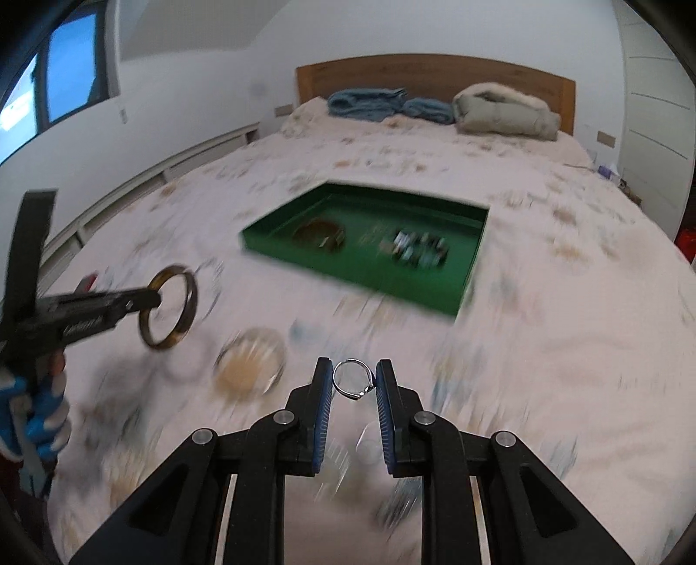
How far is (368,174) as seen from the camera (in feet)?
1.899

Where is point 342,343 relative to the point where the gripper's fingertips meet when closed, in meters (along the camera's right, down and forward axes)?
(-0.012, 0.004, 0.103)

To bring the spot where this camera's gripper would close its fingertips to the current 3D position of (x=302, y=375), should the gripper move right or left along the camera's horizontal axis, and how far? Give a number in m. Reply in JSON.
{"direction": "left", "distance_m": 0.044}

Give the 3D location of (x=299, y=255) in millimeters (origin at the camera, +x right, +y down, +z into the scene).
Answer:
(-63, -47, 302)

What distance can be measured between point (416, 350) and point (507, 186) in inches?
19.43

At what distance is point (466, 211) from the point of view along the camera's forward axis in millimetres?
373

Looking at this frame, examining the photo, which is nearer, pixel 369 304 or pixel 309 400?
pixel 309 400

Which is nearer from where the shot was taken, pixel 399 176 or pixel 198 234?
pixel 198 234

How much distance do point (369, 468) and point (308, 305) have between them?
0.551ft

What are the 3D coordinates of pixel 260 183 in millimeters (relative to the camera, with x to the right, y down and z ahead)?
(-248, -300, 638)

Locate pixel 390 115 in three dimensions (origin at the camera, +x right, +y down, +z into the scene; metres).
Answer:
(0.191, -0.943, 1.158)

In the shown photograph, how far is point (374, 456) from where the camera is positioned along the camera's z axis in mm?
159

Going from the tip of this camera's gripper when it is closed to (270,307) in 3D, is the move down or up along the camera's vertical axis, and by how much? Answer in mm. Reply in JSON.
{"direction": "up", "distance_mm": 24}

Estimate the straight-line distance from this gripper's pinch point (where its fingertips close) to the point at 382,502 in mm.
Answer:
97

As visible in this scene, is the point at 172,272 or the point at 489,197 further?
the point at 489,197

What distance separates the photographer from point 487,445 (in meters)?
0.068

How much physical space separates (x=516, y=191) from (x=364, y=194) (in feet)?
1.087

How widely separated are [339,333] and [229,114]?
2025 millimetres

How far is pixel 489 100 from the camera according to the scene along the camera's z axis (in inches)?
36.99

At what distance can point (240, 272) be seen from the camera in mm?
328

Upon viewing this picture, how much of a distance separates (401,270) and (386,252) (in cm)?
3.5

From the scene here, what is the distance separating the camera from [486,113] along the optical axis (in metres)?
0.884

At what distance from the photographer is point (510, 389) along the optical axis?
0.178 metres

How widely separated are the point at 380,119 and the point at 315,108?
425 mm

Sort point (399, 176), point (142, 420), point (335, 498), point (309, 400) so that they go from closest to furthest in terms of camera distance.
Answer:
1. point (309, 400)
2. point (335, 498)
3. point (142, 420)
4. point (399, 176)

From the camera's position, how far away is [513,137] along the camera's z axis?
91.0 centimetres

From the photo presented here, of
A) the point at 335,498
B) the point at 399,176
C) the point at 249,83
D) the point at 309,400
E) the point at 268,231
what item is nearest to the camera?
the point at 309,400
